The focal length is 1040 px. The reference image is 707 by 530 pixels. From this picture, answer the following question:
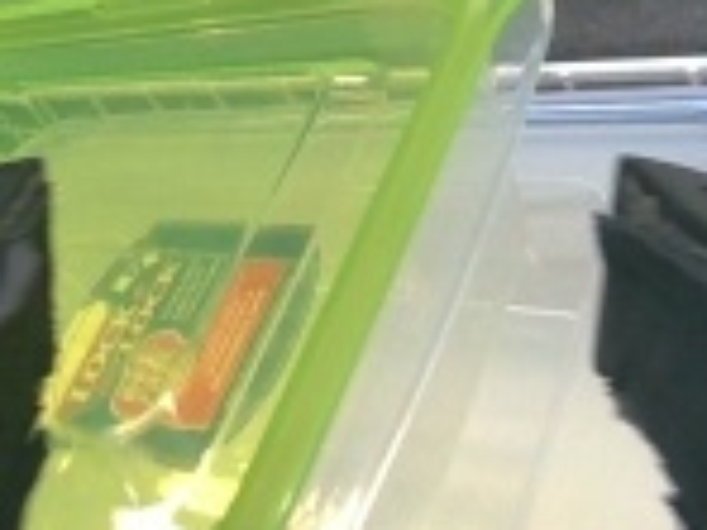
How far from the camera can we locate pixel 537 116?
0.193m

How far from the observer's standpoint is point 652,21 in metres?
1.556

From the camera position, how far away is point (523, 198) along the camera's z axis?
18.3 centimetres

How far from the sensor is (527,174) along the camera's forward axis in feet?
0.612
